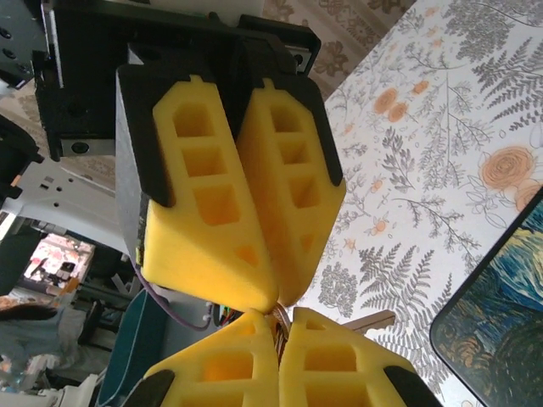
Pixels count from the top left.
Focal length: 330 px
(1) is pixel (467, 238) nearer to camera compared to pixel (173, 163)
Write 1 for yes and 0 for no.
Solution: 0
(2) is pixel (104, 292) nearer to camera compared to pixel (412, 192)
Write 1 for yes and 0 for no.
Solution: 0
(3) is pixel (79, 225) nearer to camera compared to pixel (181, 196)
Write 1 for yes and 0 for no.
Solution: 0
(4) what depth is pixel (103, 203) at
Answer in m.
Solution: approximately 0.414 metres
